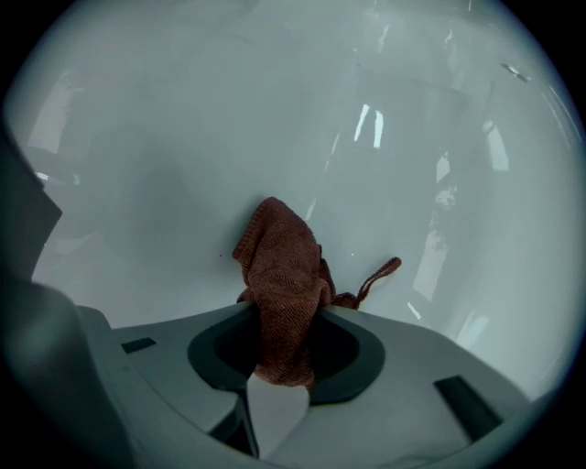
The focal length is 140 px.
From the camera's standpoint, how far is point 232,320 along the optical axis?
0.061 metres

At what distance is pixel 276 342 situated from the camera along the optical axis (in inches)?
2.73

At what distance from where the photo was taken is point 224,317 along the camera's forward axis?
6.1 cm
